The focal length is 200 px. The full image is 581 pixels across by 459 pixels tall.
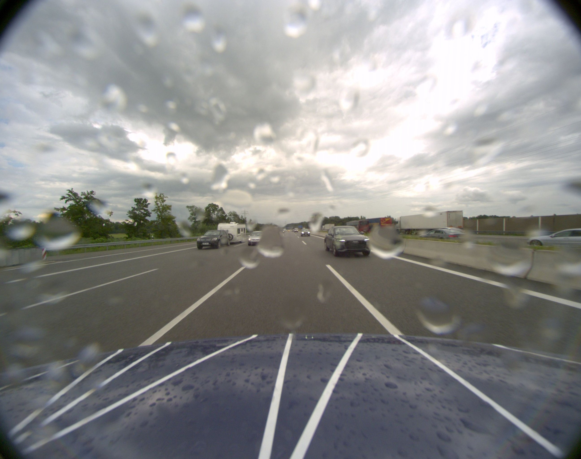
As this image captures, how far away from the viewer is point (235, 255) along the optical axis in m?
13.6

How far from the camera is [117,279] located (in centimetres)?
753

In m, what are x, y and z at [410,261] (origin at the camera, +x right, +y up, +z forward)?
(5.66, -1.40, 9.72)

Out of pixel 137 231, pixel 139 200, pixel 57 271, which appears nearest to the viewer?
pixel 57 271

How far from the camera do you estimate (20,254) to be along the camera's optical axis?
11.0 m

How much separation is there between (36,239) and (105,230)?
12041 millimetres

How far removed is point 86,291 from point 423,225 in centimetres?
4482

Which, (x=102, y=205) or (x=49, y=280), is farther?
(x=102, y=205)

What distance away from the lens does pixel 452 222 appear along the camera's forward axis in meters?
31.3

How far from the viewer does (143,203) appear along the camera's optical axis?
35.1 m

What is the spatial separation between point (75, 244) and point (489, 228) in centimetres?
6266

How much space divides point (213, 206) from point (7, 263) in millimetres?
62474

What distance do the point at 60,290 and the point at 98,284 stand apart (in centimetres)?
86

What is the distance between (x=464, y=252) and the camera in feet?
24.8

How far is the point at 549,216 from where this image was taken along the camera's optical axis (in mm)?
29522

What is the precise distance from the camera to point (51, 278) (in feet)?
26.8

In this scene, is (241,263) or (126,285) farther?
(241,263)

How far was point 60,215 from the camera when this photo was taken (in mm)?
26139

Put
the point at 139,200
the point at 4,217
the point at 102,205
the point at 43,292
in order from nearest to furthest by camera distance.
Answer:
1. the point at 43,292
2. the point at 4,217
3. the point at 102,205
4. the point at 139,200

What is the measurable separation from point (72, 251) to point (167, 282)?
65.6ft

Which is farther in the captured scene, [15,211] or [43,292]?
[15,211]

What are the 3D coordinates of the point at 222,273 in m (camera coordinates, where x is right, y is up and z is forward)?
(-2.72, -1.65, 8.02)

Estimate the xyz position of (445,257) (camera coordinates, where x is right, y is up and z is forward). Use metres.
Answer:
(6.37, -1.06, 8.42)
